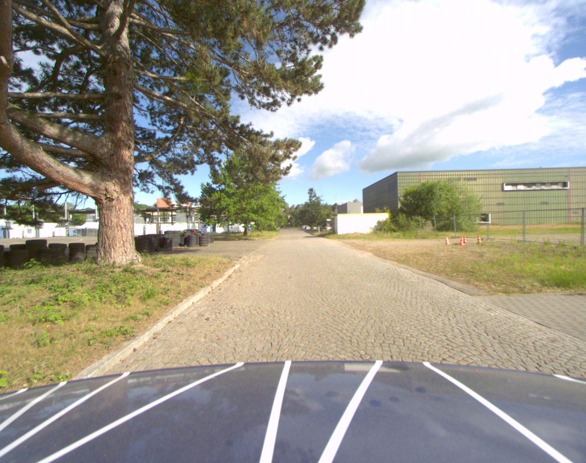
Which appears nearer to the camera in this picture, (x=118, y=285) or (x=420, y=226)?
(x=118, y=285)

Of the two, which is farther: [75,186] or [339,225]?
[339,225]

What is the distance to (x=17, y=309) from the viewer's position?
4883 mm

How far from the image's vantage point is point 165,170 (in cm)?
1213

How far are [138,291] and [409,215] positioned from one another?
3249 cm

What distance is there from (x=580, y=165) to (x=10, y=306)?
6937cm

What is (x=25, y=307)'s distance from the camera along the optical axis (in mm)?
5064

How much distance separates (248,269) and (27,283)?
20.8 ft

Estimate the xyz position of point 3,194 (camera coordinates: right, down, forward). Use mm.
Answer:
(-10825, -1387, 9871)

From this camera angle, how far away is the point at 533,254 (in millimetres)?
12246

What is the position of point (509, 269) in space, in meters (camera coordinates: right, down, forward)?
(7.08, 1.24, 8.97)

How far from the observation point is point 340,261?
39.2 ft

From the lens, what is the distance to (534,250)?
43.2ft

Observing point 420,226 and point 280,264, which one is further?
point 420,226

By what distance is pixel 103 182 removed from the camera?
24.1 feet

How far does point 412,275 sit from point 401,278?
65cm

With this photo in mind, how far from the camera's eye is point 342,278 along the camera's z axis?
8.23m

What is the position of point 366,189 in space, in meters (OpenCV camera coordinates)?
(18.04, -10.48, 66.88)

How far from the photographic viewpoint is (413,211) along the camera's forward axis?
116 ft

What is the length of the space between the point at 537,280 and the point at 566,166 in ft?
188

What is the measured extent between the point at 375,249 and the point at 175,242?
1468cm

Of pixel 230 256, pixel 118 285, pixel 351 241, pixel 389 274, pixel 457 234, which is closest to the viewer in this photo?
pixel 118 285

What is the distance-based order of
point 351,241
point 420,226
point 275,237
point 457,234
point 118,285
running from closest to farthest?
point 118,285
point 351,241
point 457,234
point 420,226
point 275,237
